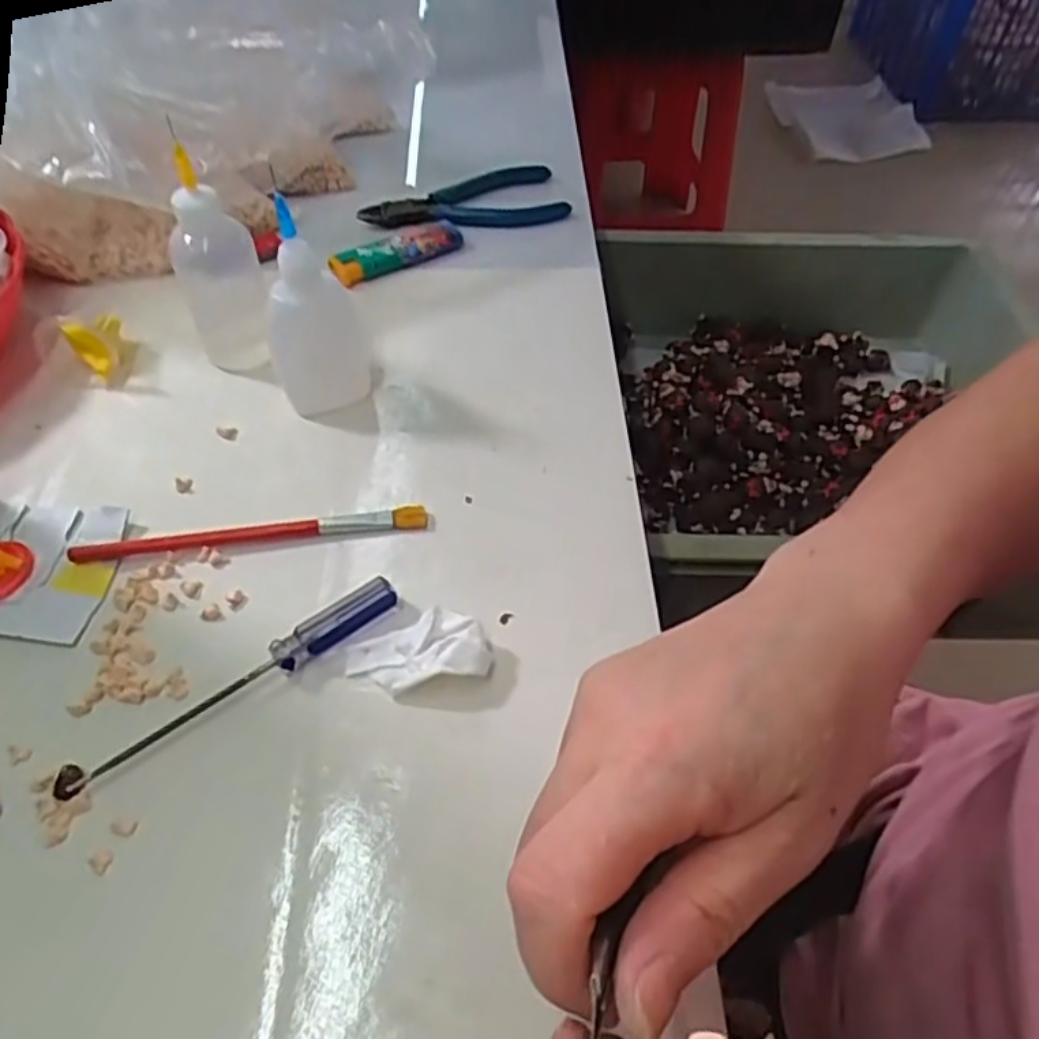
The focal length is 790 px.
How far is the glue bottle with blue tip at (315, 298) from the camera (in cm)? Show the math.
Edge pixels: (269, 164), (331, 412)
True size parallel to the image plane ~ 11.5 cm
Apparent size = sqrt((331 - 269)**2 + (412 - 164)**2) = 256 px
Distance = focal length * true size / apparent size = 790 * 11.5 / 256 = 35.5 cm
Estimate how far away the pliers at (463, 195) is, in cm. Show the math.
Edge pixels: (371, 225), (565, 201)
True size parallel to the image plane ~ 12.3 cm
Apparent size = sqrt((565 - 371)**2 + (225 - 201)**2) = 195 px
Distance = focal length * true size / apparent size = 790 * 12.3 / 195 = 49.8 cm
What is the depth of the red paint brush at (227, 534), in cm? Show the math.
Edge pixels: (68, 553), (429, 516)
True size parallel to the image plane ~ 15.5 cm
Apparent size = sqrt((429 - 68)**2 + (553 - 516)**2) = 363 px
Distance = focal length * true size / apparent size = 790 * 15.5 / 363 = 33.7 cm
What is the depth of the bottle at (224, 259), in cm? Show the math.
Edge pixels: (167, 115), (263, 363)
True size parallel to the image plane ~ 12.7 cm
Apparent size = sqrt((263 - 167)**2 + (363 - 115)**2) = 266 px
Distance = focal length * true size / apparent size = 790 * 12.7 / 266 = 37.7 cm
